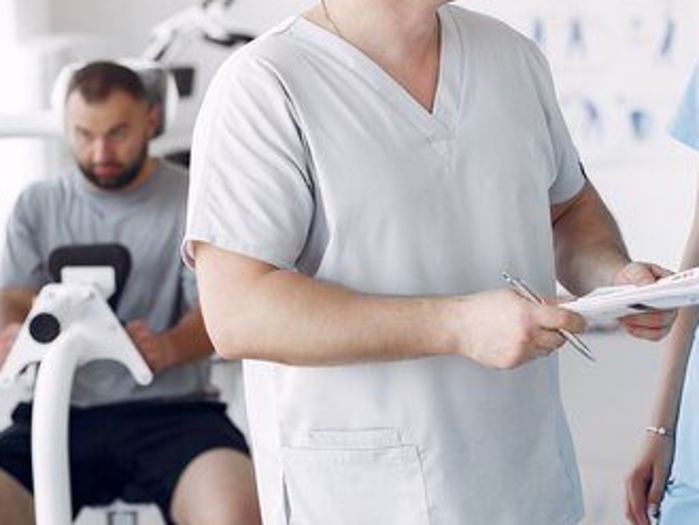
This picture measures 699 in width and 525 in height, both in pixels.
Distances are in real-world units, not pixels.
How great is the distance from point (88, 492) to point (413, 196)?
1376 mm

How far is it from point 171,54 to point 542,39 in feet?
5.94

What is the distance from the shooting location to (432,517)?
180 centimetres

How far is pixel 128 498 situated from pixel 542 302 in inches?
58.7

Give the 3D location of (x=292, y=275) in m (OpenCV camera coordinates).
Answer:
(-0.06, 0.01, 1.71)

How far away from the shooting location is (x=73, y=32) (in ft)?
22.4

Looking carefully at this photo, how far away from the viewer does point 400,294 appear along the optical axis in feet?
5.87

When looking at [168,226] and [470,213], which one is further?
[168,226]

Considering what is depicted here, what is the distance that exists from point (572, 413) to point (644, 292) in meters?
3.52

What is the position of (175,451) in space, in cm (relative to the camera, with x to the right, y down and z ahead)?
(-30, 32, 298)

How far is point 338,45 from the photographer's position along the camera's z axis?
183 centimetres

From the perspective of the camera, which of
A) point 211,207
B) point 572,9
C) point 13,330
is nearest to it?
point 211,207

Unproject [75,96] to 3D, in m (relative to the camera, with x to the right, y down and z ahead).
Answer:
(-0.52, -0.32, 3.29)

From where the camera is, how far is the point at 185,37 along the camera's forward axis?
207 inches

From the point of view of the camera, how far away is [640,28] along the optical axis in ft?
21.2

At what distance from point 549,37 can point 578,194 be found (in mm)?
4540

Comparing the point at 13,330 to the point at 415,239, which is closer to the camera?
the point at 415,239

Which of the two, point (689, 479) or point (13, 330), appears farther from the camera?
point (13, 330)

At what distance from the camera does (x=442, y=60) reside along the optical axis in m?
1.89

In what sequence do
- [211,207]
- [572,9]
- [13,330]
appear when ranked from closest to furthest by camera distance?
[211,207]
[13,330]
[572,9]

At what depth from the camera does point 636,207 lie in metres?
6.61

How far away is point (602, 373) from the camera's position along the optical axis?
18.4ft

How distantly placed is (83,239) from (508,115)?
1.54 metres
